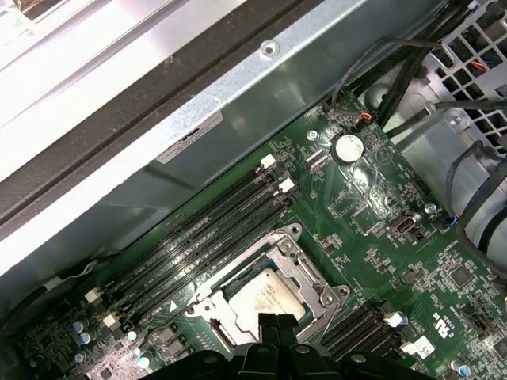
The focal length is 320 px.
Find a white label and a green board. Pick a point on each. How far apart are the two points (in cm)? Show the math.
White label: at (425, 348), depth ≈ 22.1 cm
Green board: at (420, 269), depth ≈ 22.5 cm
Gap across the image ≈ 5.6 cm
Depth gap = 22.5 - 22.1 = 0.4 cm
Total distance = √(gap across the image² + depth gap²) = √(5.6² + 0.4²) = 5.6 cm
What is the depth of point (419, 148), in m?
0.244
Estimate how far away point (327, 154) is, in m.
0.229
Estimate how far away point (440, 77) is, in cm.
23.5
